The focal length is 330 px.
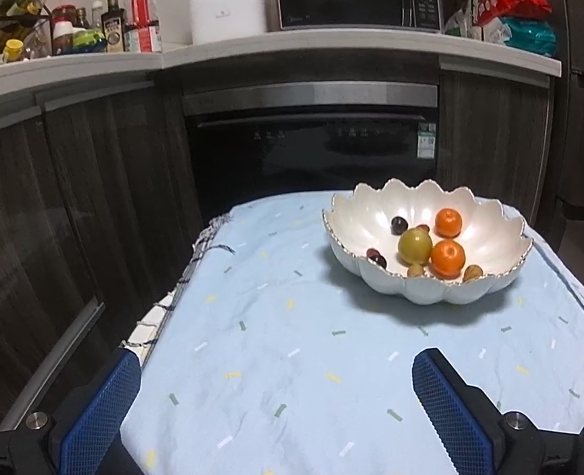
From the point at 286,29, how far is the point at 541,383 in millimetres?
902

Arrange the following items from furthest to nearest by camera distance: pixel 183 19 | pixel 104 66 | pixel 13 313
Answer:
pixel 183 19, pixel 104 66, pixel 13 313

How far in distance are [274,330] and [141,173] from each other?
465 mm

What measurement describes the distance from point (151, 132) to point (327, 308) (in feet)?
1.796

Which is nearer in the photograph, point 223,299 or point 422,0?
point 223,299

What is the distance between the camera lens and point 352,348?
1.013 ft

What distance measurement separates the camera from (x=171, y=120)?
0.718 metres

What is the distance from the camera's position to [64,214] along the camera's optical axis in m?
0.402

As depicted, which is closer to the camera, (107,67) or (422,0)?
(107,67)

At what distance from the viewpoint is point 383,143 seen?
0.709 m

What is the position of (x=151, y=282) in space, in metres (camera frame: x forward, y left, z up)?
(0.656, 0.296, -0.094)

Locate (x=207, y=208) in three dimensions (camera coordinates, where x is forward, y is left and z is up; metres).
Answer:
(0.832, 0.215, 0.074)

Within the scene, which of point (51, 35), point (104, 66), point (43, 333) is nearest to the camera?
point (43, 333)

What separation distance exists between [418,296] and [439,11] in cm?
81.6

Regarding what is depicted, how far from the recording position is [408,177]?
2.429ft

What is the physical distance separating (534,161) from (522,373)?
26.00 inches

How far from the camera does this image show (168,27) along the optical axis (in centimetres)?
76.9

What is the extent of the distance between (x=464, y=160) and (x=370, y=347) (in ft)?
1.943

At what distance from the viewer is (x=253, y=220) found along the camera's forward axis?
0.570 m

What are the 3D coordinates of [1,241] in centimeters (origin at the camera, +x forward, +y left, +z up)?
(28.2, 34.1, 0.1)

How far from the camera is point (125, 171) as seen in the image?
562 mm

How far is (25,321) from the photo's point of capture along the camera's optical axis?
31.5 centimetres

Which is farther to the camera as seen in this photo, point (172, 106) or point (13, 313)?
point (172, 106)
